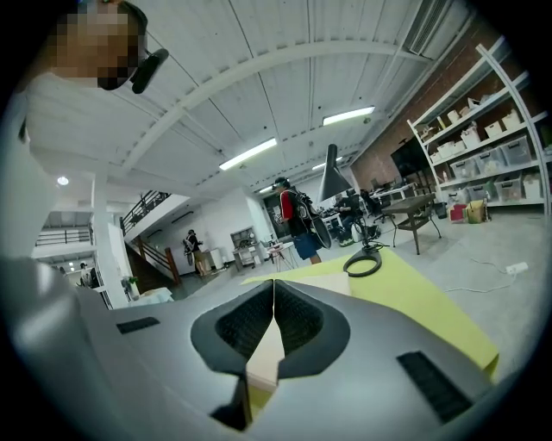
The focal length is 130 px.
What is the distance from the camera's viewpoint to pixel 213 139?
2067 millimetres

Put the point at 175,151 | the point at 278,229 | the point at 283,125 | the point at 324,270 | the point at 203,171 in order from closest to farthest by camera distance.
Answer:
the point at 324,270
the point at 175,151
the point at 283,125
the point at 203,171
the point at 278,229

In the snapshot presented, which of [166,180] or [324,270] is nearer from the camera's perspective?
[324,270]

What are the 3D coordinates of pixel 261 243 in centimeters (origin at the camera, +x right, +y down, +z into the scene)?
(-42.9, 75.0, 392.8)

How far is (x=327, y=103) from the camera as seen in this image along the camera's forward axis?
1.994m

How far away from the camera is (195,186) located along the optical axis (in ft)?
11.246

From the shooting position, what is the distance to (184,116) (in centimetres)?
135.4

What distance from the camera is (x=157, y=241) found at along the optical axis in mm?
4729

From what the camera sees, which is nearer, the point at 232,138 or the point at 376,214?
the point at 232,138

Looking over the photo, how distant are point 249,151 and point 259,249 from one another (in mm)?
2989

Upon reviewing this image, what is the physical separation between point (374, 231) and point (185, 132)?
412.9 cm

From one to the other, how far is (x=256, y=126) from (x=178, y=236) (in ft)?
16.720

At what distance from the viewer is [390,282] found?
0.268 m

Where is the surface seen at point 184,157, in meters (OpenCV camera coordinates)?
(-1.819, -1.226, 2.144)

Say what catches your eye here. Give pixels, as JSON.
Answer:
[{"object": "beige folder", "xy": [264, 357]}]

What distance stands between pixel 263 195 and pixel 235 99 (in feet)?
14.434

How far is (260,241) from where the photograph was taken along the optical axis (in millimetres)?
3936

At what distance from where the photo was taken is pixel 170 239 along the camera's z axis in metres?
4.679
